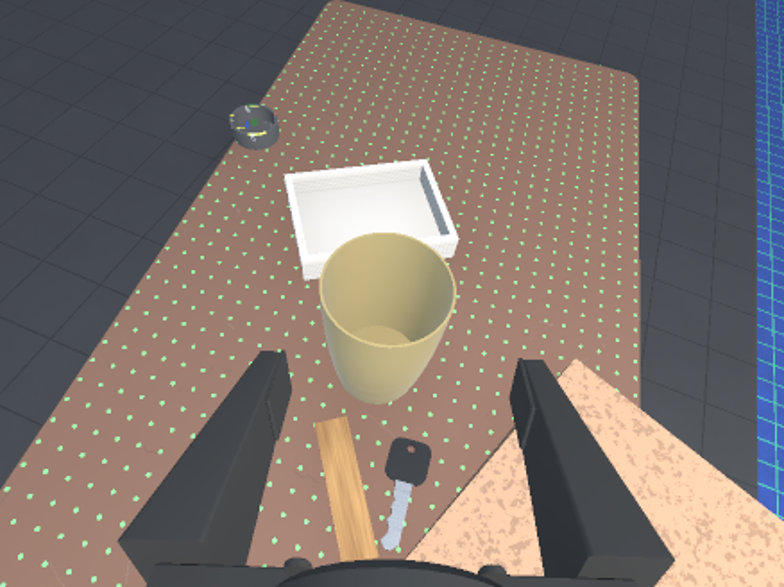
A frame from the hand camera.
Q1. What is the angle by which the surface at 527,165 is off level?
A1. 0°

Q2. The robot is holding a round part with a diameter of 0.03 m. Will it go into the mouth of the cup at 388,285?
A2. yes

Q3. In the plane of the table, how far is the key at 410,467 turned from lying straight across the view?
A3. 75°

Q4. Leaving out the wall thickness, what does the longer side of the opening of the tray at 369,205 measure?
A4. 0.08 m

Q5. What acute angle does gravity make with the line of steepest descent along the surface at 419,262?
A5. 1°

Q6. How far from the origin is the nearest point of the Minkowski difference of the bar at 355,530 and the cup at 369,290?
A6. 0.01 m

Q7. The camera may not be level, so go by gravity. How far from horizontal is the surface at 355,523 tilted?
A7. 0°

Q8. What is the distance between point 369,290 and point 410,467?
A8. 0.09 m

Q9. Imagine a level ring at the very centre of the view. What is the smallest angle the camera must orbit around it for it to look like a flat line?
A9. 57°

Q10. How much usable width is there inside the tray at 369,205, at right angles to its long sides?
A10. 0.06 m

